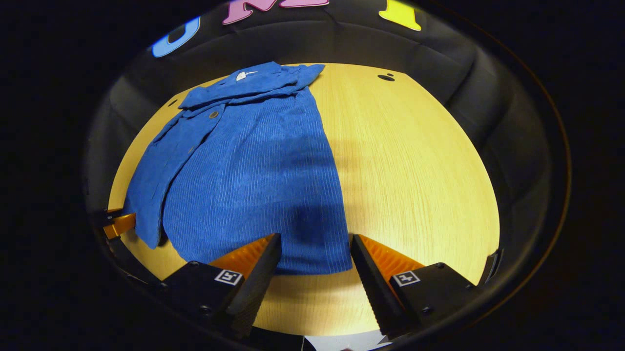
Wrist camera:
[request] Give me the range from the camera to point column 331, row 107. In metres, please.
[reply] 0.242 metres
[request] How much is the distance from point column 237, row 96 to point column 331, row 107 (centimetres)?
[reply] 19.5 centimetres
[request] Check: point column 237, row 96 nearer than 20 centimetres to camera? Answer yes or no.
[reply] no
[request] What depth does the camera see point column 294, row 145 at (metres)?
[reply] 0.190 metres
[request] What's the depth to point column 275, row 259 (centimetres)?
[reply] 11.1 centimetres
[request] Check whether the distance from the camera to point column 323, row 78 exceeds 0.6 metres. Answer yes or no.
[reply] no
